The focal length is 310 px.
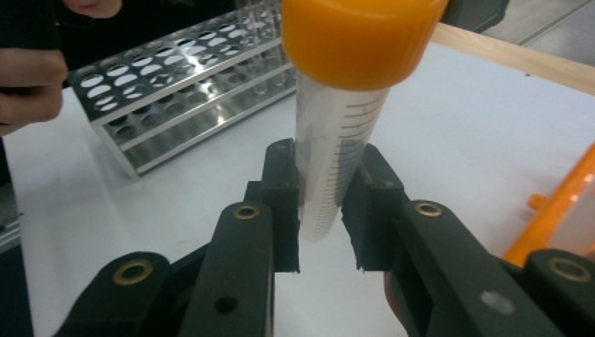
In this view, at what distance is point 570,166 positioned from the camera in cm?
24.8

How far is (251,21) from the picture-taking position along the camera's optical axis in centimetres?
30.9

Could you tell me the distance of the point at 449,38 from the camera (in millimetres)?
452

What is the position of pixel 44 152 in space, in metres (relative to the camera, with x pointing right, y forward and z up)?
(-0.273, 0.327, 0.017)

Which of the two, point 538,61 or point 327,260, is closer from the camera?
point 327,260

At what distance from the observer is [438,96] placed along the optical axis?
1.073 feet

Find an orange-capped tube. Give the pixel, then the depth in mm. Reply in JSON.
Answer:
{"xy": [337, 141], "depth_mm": 67}

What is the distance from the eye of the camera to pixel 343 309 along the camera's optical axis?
19.2 centimetres

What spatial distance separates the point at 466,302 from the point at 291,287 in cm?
17.1

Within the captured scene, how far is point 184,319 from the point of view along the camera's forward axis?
1.81 inches

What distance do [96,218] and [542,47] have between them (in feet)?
7.16

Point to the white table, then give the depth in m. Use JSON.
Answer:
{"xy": [435, 106], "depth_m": 0.317}

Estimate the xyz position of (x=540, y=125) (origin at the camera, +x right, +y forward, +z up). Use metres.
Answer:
(0.228, 0.283, 0.040)

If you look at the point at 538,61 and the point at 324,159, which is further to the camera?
the point at 538,61

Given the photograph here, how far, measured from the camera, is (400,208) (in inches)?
3.02

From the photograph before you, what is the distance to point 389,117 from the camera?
1.021 ft

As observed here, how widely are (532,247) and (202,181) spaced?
0.24 m

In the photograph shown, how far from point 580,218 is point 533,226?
3.5cm
